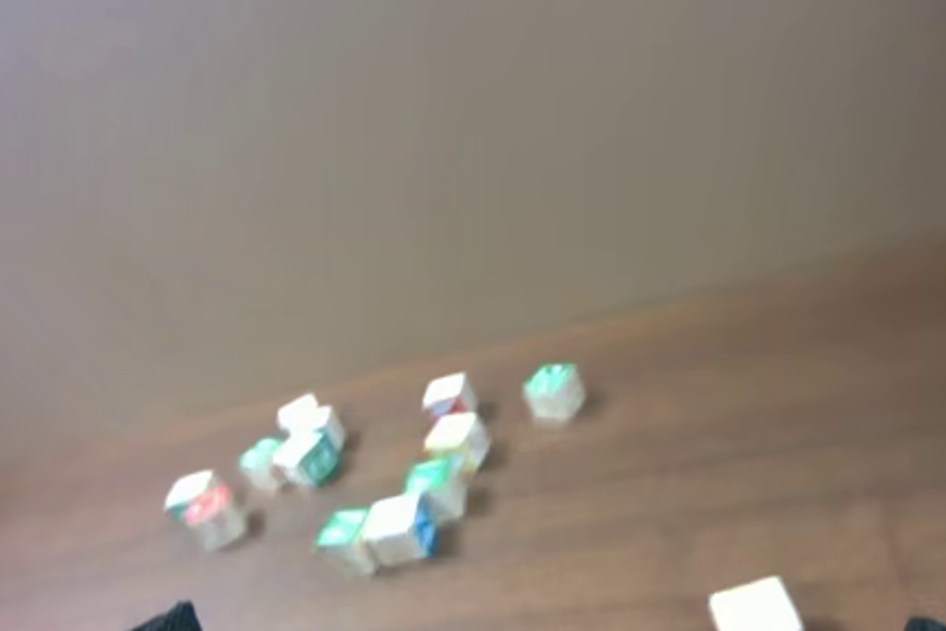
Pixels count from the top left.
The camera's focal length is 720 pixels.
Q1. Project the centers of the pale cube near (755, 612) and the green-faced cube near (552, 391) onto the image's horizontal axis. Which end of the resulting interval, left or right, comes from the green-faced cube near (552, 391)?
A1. Left.

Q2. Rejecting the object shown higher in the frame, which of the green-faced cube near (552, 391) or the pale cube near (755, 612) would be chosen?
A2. The pale cube.

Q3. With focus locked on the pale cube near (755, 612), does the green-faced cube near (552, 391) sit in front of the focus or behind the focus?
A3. Behind the focus.

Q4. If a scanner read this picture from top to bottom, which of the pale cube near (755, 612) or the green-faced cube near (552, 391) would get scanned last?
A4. The pale cube.

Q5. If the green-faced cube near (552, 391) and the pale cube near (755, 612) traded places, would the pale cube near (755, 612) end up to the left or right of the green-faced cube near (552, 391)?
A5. Left.

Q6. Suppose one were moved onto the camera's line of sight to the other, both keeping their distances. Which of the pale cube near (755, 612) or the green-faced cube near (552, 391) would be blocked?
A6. The green-faced cube.

